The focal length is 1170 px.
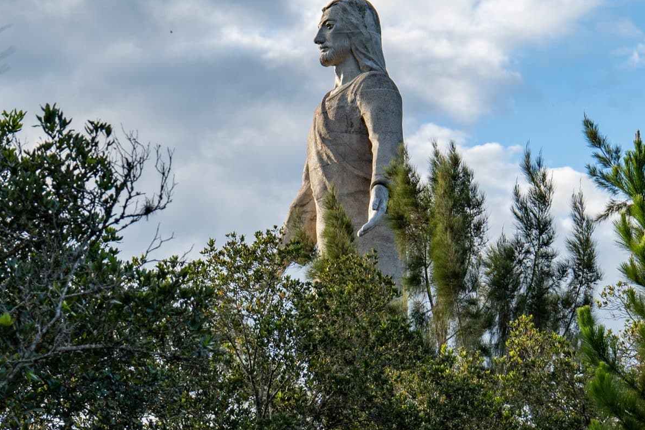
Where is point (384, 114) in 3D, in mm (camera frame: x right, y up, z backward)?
(741, 1211, -14132)

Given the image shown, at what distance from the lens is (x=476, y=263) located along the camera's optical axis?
15.9 meters

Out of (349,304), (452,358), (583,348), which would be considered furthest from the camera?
(452,358)

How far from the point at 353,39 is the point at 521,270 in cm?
419

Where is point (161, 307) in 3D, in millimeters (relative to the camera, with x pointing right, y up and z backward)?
(-845, -485, -6110)

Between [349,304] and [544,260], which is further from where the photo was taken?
[544,260]

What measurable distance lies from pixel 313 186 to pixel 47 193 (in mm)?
8851

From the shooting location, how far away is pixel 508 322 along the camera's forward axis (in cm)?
1580

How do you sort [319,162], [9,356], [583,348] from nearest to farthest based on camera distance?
[9,356] → [583,348] → [319,162]

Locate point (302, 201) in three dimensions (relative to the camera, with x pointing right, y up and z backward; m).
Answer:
(-0.26, 0.18, -15.23)

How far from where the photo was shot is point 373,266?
1060cm

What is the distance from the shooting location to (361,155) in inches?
573

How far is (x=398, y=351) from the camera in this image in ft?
32.4

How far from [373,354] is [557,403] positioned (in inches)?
81.2

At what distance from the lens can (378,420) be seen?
9.41 metres

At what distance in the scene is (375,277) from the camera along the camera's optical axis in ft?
33.7

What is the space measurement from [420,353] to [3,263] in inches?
199

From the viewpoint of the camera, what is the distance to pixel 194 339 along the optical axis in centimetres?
636

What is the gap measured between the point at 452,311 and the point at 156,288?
9726 mm

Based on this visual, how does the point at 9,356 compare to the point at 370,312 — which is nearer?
the point at 9,356

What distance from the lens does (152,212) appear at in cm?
620

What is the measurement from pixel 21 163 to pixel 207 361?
5.30 ft
